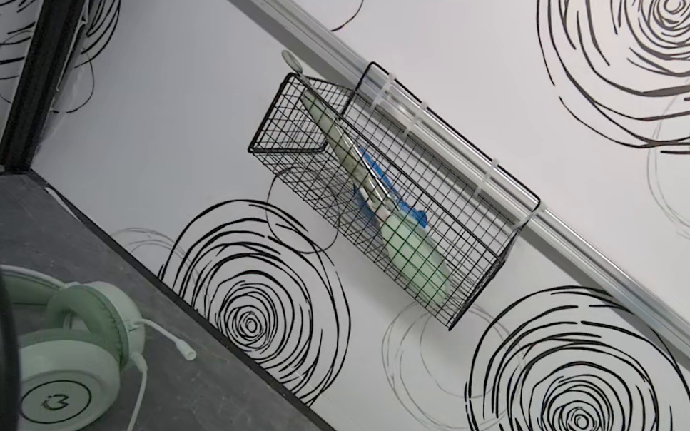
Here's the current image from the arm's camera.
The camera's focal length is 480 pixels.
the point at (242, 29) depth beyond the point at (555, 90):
19.0 centimeters
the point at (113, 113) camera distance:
84.9 centimeters
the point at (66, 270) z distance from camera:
72.6 centimeters
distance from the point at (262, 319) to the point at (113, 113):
37.1 centimeters
